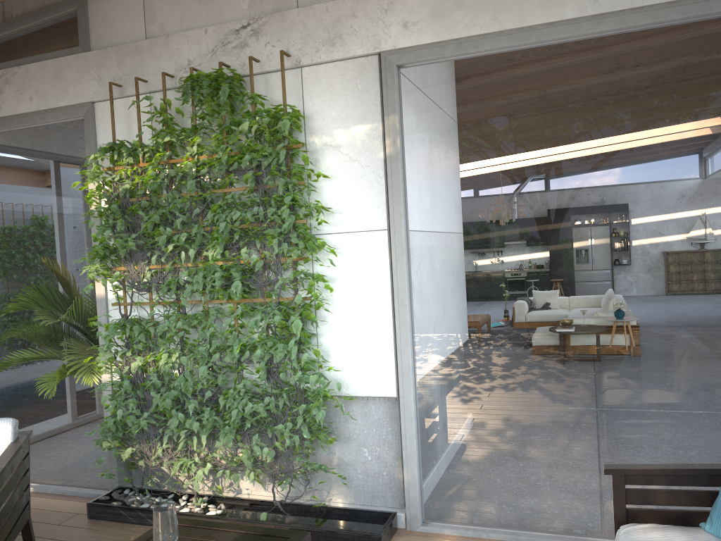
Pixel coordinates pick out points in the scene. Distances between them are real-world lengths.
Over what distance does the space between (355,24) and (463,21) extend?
603 mm

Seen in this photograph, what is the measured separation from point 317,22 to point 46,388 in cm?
311

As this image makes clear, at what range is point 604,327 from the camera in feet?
10.3

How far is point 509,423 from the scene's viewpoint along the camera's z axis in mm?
3312

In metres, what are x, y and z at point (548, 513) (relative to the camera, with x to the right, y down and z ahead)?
(0.98, 1.27, 3.26)

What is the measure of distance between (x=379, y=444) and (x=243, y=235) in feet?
4.74

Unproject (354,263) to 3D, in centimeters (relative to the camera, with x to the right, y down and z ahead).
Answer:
(-3, -4, 355)

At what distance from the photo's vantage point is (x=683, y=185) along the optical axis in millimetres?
2978

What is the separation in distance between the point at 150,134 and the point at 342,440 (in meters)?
2.26

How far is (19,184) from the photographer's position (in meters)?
4.40

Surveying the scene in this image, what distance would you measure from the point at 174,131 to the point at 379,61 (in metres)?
1.27

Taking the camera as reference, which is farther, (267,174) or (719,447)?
(267,174)

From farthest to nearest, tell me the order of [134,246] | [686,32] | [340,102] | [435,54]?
[134,246], [340,102], [435,54], [686,32]

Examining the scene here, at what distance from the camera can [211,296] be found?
12.7 feet

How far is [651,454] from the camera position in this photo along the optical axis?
10.1 feet

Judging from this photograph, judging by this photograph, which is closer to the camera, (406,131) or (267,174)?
(406,131)

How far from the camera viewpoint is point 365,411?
143 inches

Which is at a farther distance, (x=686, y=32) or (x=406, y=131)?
(x=406, y=131)

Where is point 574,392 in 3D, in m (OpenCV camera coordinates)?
(1.10, 0.62, 3.19)

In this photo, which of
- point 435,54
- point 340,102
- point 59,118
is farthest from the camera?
point 59,118

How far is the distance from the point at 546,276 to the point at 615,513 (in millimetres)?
1155

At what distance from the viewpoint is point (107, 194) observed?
3.92 meters

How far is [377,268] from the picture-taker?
138 inches
